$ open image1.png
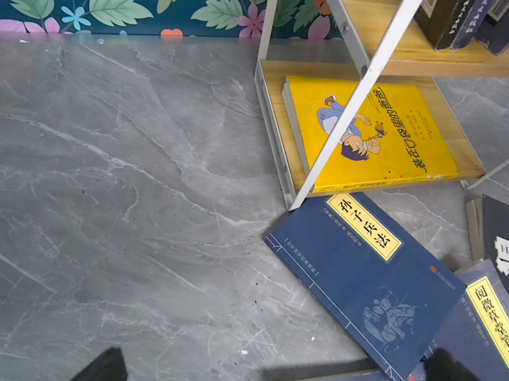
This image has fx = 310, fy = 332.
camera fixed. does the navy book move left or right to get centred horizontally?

left

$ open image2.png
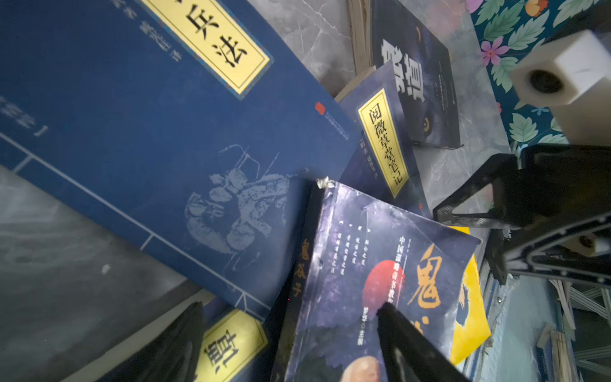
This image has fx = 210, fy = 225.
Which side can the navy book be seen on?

left

